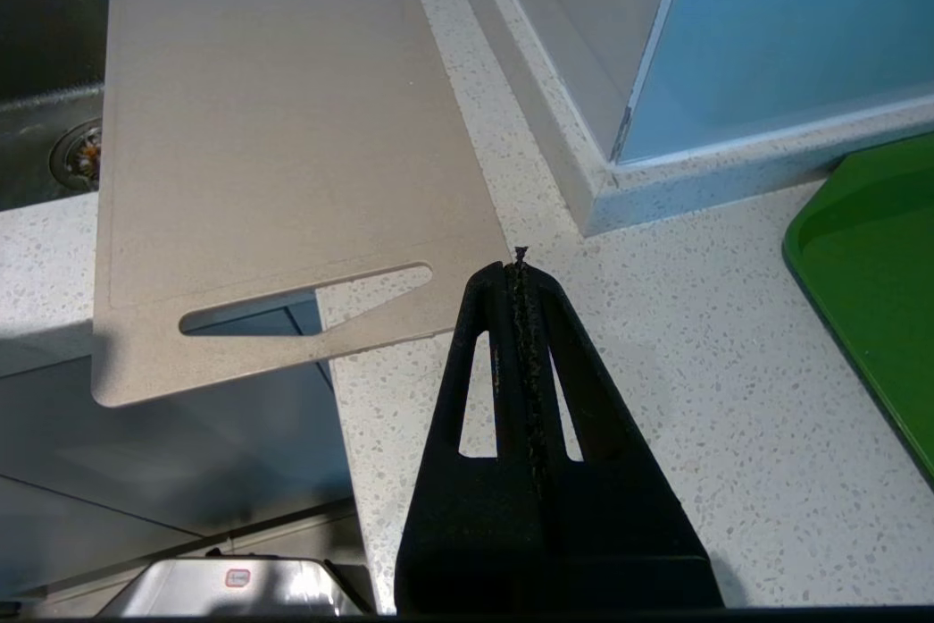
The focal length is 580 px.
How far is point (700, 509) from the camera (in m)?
0.281
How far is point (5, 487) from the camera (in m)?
0.554
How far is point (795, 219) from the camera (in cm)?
35.5
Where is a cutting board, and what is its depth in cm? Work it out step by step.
Location: (294, 183)
Opposite edges: (100, 202), (462, 120)
Size in the image = sqrt((462 - 100)**2 + (202 - 120)**2) = 371 px
Physical size ~ 24.8 cm
Depth = focal length * physical size / size in the image = 580 * 24.8 / 371 = 38.8 cm
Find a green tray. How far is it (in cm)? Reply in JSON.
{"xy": [904, 241], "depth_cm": 36.2}
